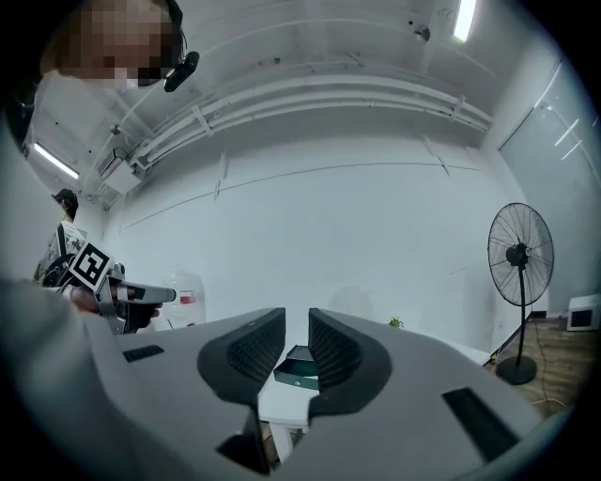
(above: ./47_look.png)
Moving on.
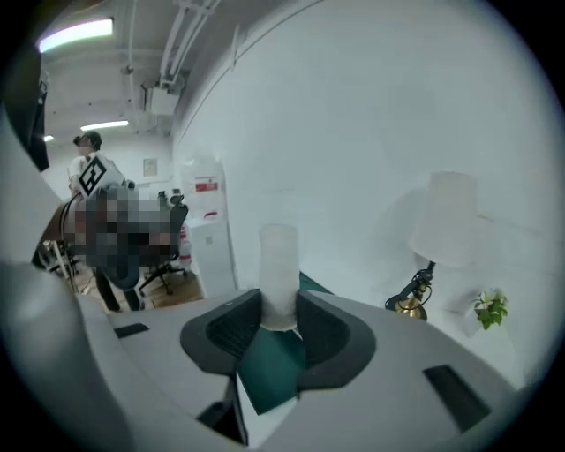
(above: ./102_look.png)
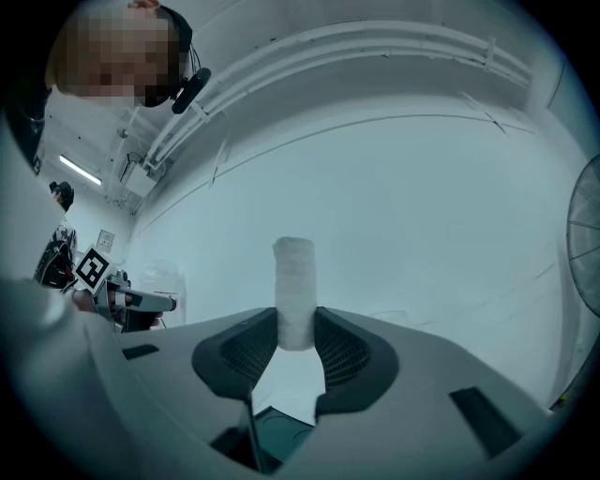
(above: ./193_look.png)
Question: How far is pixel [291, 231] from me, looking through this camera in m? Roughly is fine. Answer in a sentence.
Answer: That's 0.7 meters.

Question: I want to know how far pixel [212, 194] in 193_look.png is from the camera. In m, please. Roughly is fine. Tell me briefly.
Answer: 1.1 meters from the camera.

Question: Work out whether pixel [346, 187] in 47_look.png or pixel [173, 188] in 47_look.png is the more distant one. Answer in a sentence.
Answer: It would be pixel [173, 188] in 47_look.png.

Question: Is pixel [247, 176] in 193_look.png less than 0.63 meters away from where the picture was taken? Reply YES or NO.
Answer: NO

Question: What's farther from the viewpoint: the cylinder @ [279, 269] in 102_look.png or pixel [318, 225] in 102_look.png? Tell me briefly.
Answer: Probably pixel [318, 225] in 102_look.png.

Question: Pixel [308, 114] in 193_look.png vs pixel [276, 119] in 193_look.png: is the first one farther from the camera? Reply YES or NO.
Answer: NO

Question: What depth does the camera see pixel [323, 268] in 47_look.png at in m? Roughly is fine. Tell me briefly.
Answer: Estimated at 1.0 meters.

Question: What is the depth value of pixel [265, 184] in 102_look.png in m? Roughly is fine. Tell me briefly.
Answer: Roughly 0.7 meters from the viewpoint.

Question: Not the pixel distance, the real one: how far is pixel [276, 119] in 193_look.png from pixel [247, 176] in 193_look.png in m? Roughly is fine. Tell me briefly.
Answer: Just about 0.8 meters.

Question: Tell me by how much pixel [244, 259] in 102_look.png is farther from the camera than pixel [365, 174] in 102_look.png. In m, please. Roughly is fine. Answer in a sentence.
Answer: Pixel [244, 259] in 102_look.png sits 0.6 meters further back.

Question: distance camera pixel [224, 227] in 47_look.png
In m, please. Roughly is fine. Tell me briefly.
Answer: 1.2 meters or so.

